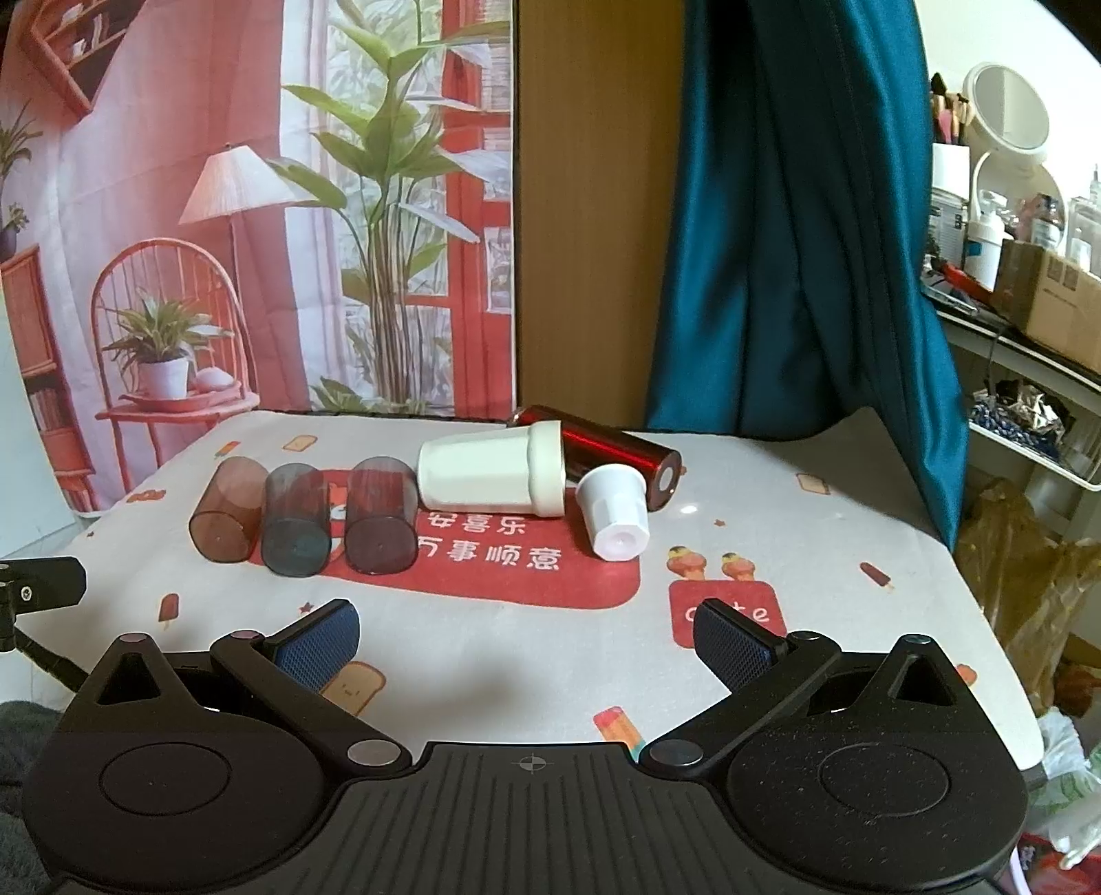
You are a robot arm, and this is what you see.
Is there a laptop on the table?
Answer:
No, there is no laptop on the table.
What's the real length of the small white cup at [614, 510], longest dimension, in inches? Just the number.
Answer:
3.4
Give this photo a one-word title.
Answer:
Cups
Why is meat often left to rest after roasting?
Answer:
So it keeps its juices when cut
How wide is the small white cup at [614, 510], for grasping purposes, in inches? Just the number.
Answer:
2.2
What's the distance to the small white cup at [614, 510] from the camera position, in inches? Just the number.
Answer:
16.5
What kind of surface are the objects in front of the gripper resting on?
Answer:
They are on a table with a white cover printed with cartoon food and red patches.
